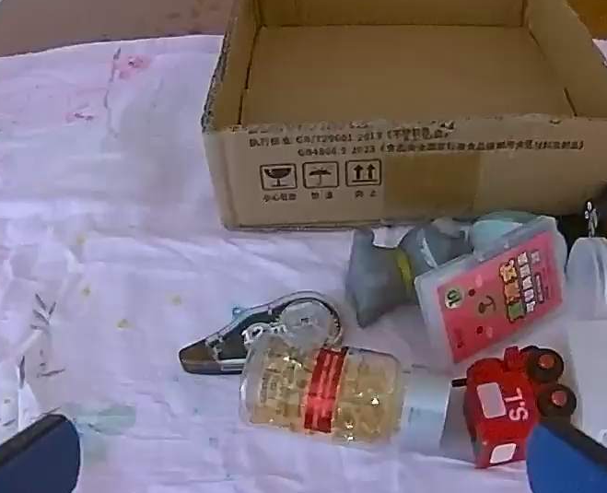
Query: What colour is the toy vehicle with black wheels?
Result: Bright red
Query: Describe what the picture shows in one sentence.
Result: Several small items, including a clear bottle, a correction tape dispenser, a flat pink case and a toy vehicle, lie on a pale patterned cloth in front of an open box.
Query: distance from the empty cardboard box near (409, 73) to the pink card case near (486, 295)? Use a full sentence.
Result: In the real scene, the empty cardboard box near (409, 73) and the pink card case near (486, 295) are separated by 24.3 centimeters, point to point.
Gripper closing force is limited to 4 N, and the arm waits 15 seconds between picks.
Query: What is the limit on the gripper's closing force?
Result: The gripper's closing force is limited to 4 N.
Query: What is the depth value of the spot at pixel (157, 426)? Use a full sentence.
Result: The range from the camera to the spot at pixel (157, 426) is 33.2 centimeters.
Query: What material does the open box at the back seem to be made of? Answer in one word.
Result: Cardboard
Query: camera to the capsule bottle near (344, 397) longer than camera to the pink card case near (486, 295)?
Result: No
